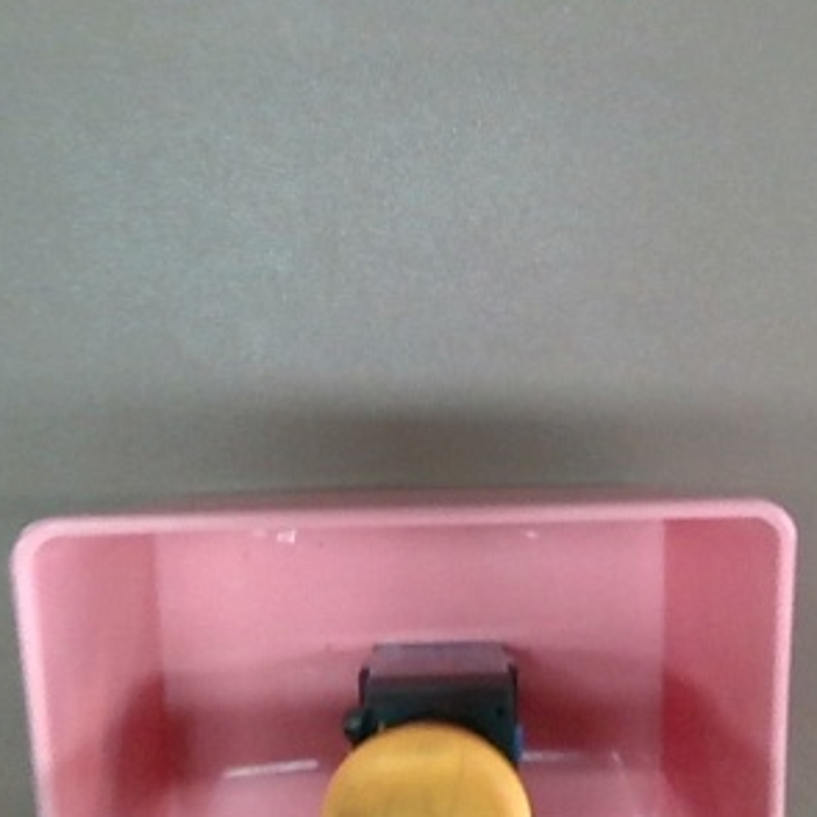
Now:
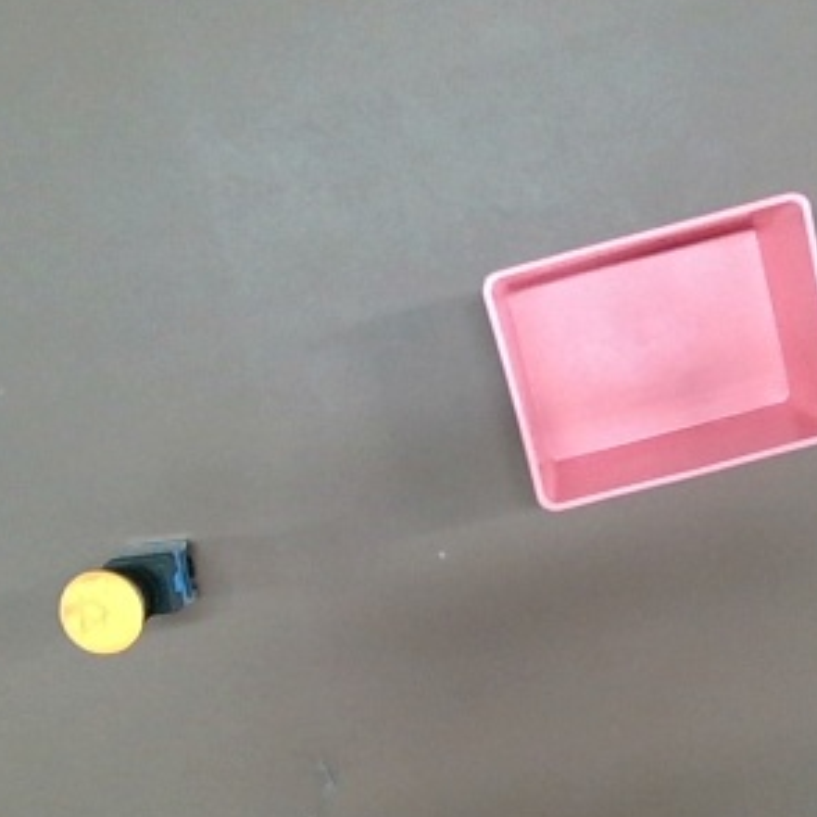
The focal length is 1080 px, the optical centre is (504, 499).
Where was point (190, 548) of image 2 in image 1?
out of view
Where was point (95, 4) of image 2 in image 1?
out of view
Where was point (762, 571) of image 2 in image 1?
out of view
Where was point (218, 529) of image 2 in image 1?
out of view
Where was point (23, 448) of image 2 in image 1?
out of view
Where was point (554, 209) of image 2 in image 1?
[289, 376]
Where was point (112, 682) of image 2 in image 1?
out of view
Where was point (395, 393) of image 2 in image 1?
out of view
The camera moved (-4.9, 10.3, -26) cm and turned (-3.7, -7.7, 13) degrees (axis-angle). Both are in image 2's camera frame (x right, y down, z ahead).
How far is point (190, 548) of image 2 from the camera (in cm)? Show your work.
Match in image 1: out of view, so can't triangulate
Estimated depth ≈ 55.5 cm
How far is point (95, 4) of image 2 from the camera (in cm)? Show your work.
Match in image 1: out of view, so can't triangulate
Estimated depth ≈ 50.3 cm
